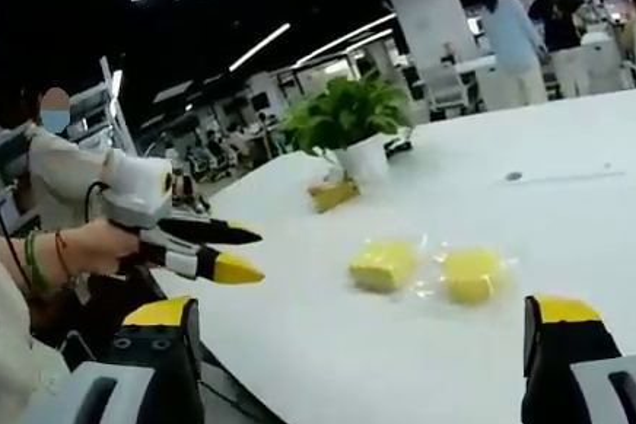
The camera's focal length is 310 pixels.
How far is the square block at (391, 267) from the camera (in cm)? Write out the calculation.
Physical size ≈ 10.1 cm
Edge pixels: (350, 267), (415, 267)
Size in pixels = 415 - 350 = 65 px
Distance from the camera = focal length × physical size / size in pixels = 310 × 10.1 / 65 = 48.2 cm
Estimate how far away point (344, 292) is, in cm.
47.7
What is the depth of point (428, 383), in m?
0.264
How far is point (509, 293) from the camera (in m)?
0.338
